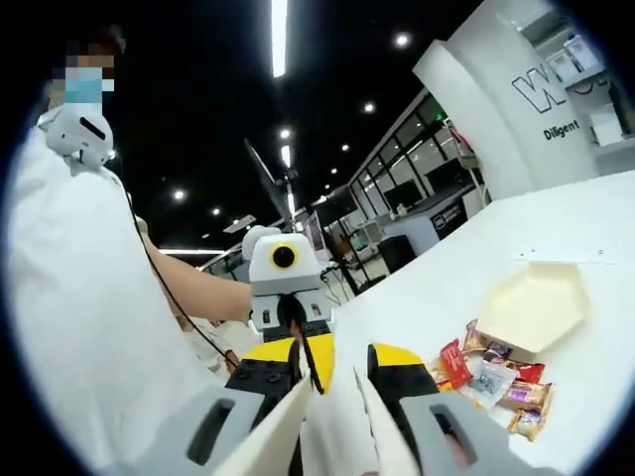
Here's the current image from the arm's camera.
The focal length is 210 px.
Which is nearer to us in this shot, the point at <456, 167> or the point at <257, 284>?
The point at <257, 284>
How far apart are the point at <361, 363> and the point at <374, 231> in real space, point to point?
About 191.7 inches
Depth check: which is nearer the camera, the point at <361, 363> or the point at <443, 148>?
The point at <361, 363>
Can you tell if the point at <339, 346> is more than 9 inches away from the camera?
Yes
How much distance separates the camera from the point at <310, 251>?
About 8.7 inches
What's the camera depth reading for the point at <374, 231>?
About 200.4 inches
